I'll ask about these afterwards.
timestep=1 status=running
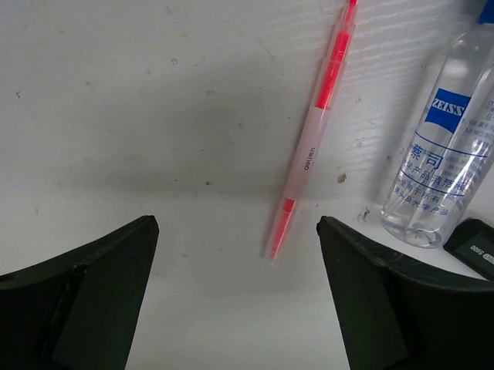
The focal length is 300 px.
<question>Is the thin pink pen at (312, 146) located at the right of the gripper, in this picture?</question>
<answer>yes</answer>
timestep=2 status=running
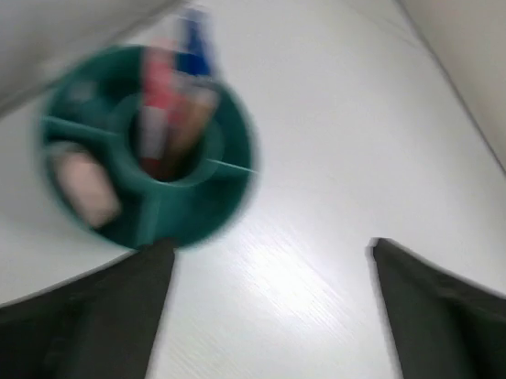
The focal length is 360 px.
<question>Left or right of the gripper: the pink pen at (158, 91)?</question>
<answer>left</answer>
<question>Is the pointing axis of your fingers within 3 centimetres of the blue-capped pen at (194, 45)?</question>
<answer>no</answer>
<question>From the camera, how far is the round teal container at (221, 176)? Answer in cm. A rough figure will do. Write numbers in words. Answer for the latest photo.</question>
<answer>twenty-nine centimetres</answer>
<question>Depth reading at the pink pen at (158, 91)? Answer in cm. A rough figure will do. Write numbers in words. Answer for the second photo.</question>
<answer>twenty-two centimetres</answer>
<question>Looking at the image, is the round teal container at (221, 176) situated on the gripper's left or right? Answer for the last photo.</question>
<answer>left</answer>
